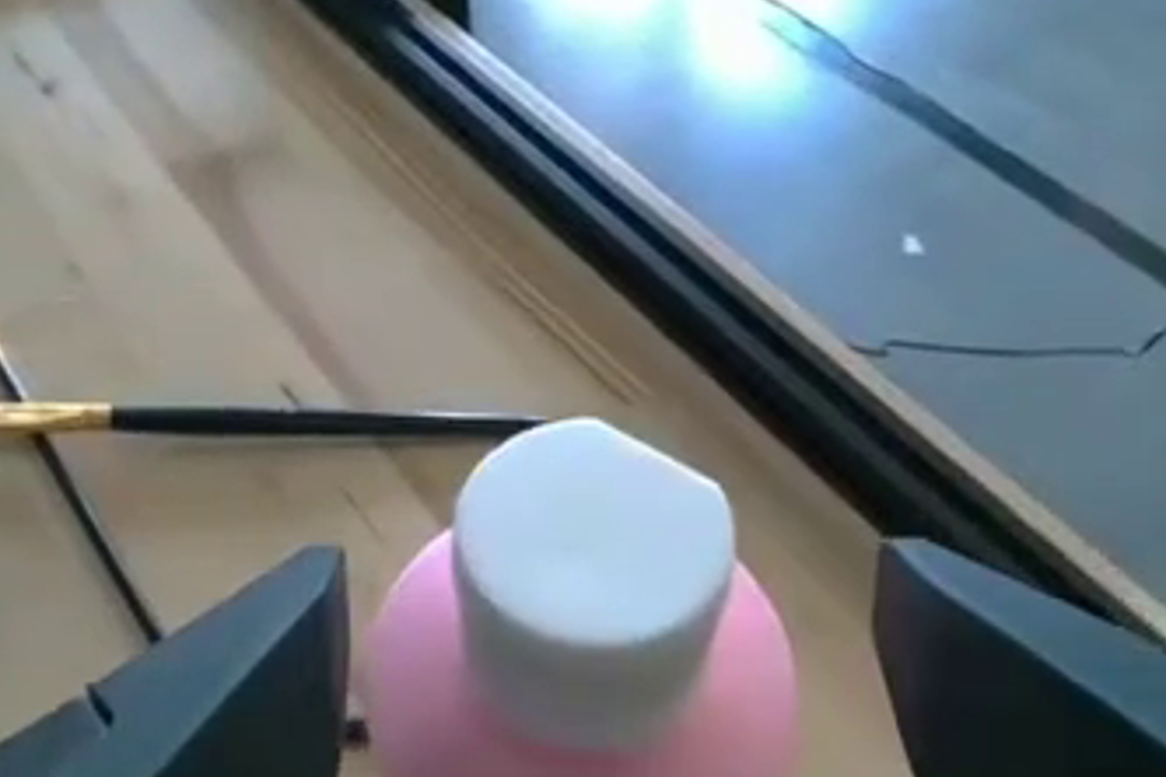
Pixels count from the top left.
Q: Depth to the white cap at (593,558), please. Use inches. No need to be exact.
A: 4 in
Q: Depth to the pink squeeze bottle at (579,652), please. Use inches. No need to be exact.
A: 4 in
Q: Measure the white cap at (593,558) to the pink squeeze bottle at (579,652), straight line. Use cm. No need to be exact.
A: 1 cm
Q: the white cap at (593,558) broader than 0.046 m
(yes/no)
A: no
